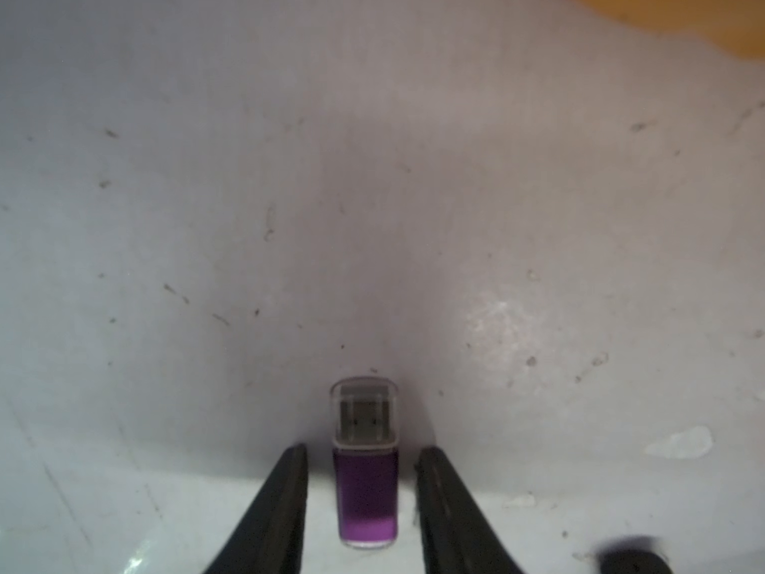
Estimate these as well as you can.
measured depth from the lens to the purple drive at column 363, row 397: 0.08 m.
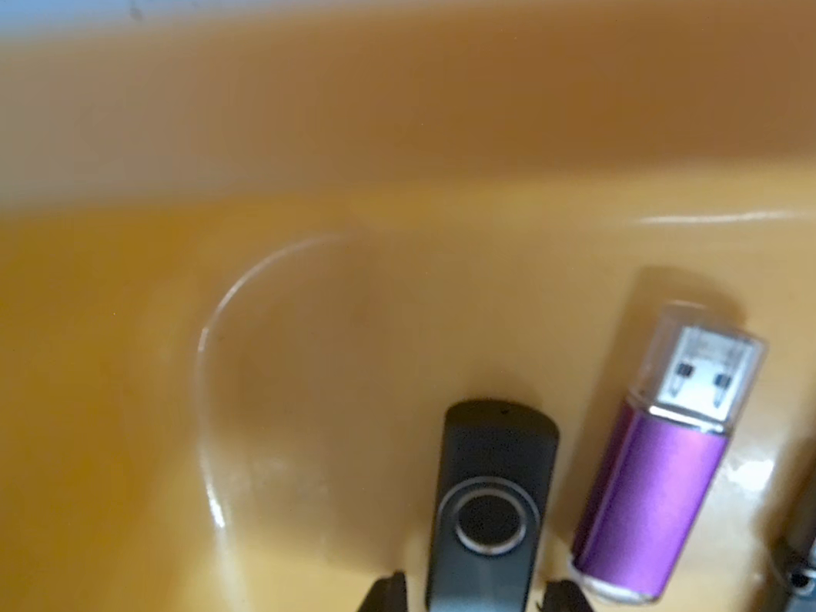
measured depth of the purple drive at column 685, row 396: 0.08 m.
